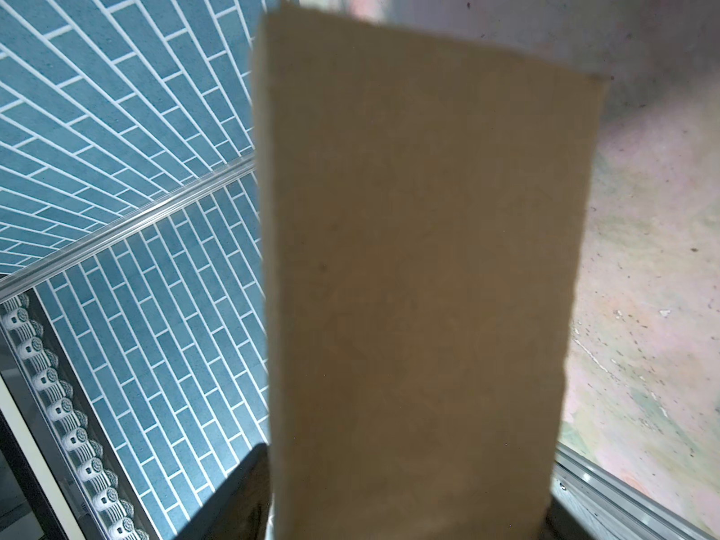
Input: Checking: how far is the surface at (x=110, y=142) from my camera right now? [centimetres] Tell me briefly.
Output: Approximately 60.0 centimeters.
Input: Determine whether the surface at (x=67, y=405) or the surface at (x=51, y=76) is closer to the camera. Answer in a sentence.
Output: The surface at (x=51, y=76) is closest.
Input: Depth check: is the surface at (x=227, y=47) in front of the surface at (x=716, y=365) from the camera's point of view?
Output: No
